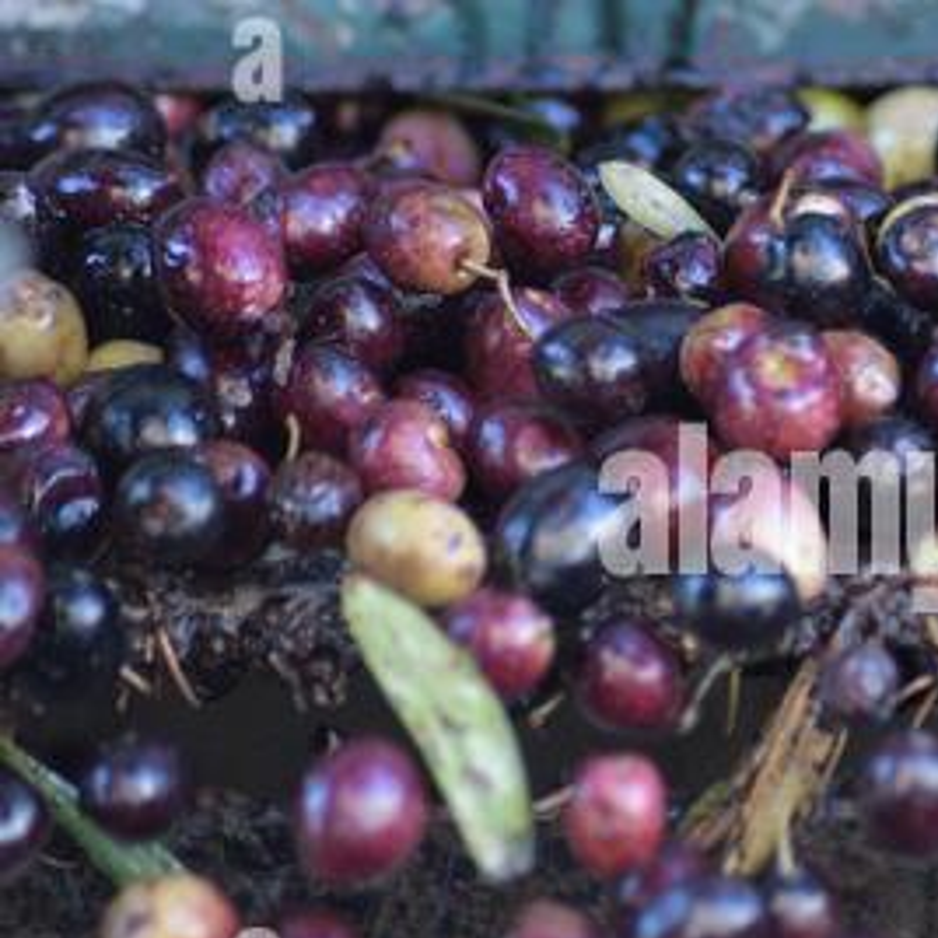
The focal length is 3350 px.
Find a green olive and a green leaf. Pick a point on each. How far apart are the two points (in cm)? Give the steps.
Green olive: pixel (418, 547), depth ≈ 42.0 cm
Green leaf: pixel (449, 726), depth ≈ 40.8 cm
Difference across the image ≈ 2.2 cm
Depth difference = 42.0 − 40.8 = 1.2 cm
Straight-line distance = √(difference across the image² + depth difference²) = √(2.2² + 1.2²) = 2.5 cm
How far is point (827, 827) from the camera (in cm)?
43.0
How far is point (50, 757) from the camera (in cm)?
43.0
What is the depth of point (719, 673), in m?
0.426
